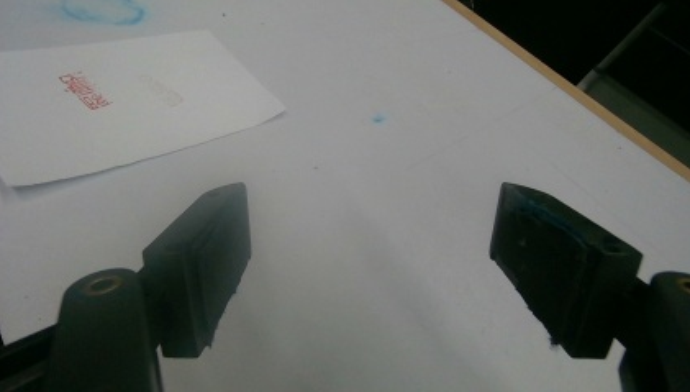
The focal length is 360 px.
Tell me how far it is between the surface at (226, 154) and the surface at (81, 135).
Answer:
7cm
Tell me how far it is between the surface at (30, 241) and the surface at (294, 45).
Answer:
22cm
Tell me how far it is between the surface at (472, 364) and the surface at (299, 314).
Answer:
9cm
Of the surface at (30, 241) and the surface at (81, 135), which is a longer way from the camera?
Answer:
The surface at (81, 135)
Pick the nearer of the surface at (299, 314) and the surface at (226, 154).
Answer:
The surface at (299, 314)
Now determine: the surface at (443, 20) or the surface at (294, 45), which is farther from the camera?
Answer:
The surface at (443, 20)
